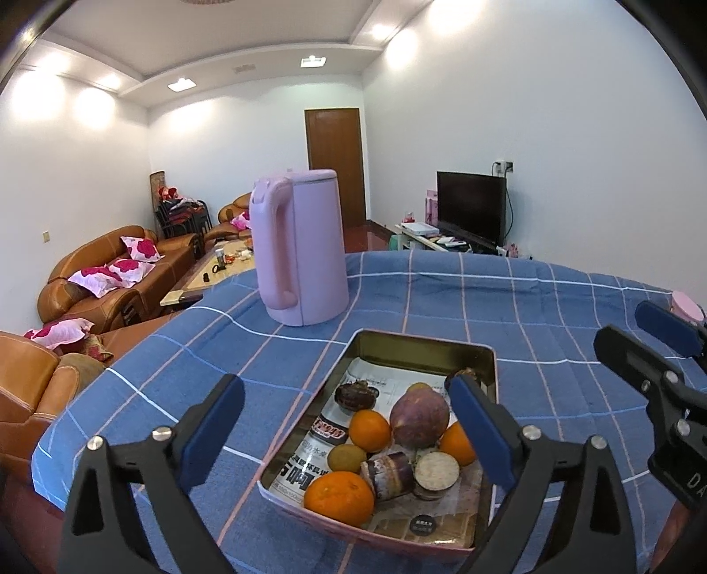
Query: What's the difference between how far pixel (395,186) is and how far the blue-checked worktop seen at (530,318) is from the camera? Give it in metres.
Result: 2.84 metres.
Query: How far is pixel (343,160) from where the picture was taken? Give it in metres.
Result: Pixel (343,160) sits about 3.90 metres away.
Query: Give me the direct distance from the blue-checked worktop seen at (530,318) to pixel (342,501). Give it in metres.
Result: 0.38 metres or so.
Query: What's the range from the camera to pixel (126,198)? Give it in metres.
Result: 2.53 metres, roughly.
Query: Compared with pixel (225,455), is pixel (310,111) closer to the camera? (yes/no)
Result: No.
Query: Tell me the distance from the camera to pixel (342,501). Give it in metres.
Result: 0.13 metres.
Query: What's the camera depth reading for pixel (447,286)? Give it in metres.
Result: Roughly 0.42 metres from the viewpoint.
